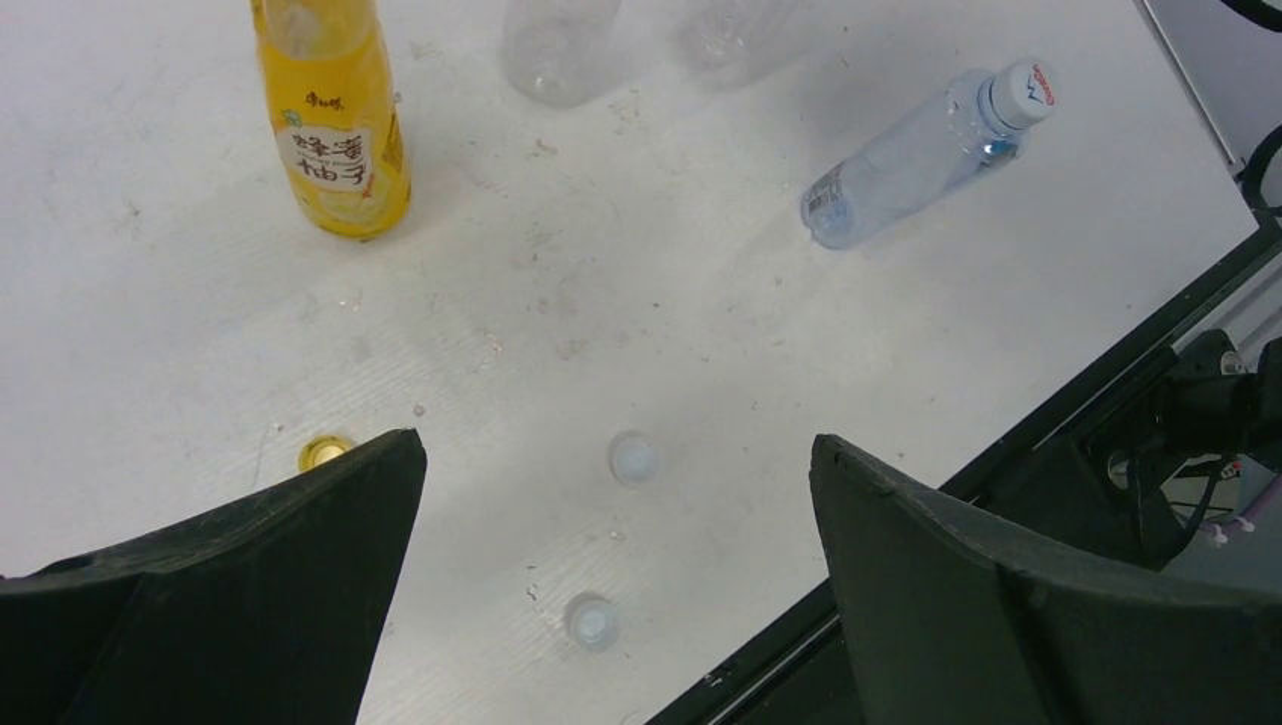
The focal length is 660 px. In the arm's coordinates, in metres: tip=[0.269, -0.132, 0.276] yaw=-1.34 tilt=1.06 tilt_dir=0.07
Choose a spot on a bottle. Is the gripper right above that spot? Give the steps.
Bottle: pixel (959, 136)
Spot straight below the gripper: (511, 461)
Gap right in the picture ≈ 0.214 m
Gap up in the picture ≈ 0.171 m
Picture right, in the arm's axes = (cos(yaw), sin(yaw)) = (cos(-1.34), sin(-1.34)) = (0.229, -0.973)
Picture up, in the arm's axes = (-sin(yaw), cos(yaw)) = (0.973, 0.229)
Move = gap right × picture right + gap up × picture up = 0.214 × (0.229, -0.973) + 0.171 × (0.973, 0.229) = (0.215, -0.169) m
Goal = tip + move = (0.269, -0.132) + (0.215, -0.169) = (0.484, -0.301) m
Distance to move = √(0.215² + (-0.169)²) = 0.273 m
Lined up (within 0.02 m)? 0.273 ≥ 0.02, so no
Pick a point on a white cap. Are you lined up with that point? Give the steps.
White cap: pixel (1025, 86)
Spot straight below the gripper: (511, 461)
Gap right in the picture ≈ 0.220 m
Gap up in the picture ≈ 0.178 m
Picture right, in the arm's axes = (cos(yaw), sin(yaw)) = (cos(-1.34), sin(-1.34)) = (0.229, -0.973)
Picture up, in the arm's axes = (-sin(yaw), cos(yaw)) = (0.973, 0.229)
Move = gap right × picture right + gap up × picture up = 0.220 × (0.229, -0.973) + 0.178 × (0.973, 0.229) = (0.224, -0.173) m
Goal = tip + move = (0.269, -0.132) + (0.224, -0.173) = (0.493, -0.305) m
Distance to move = √(0.224² + (-0.173)²) = 0.283 m
Lined up (within 0.02 m)? 0.283 ≥ 0.02, so no
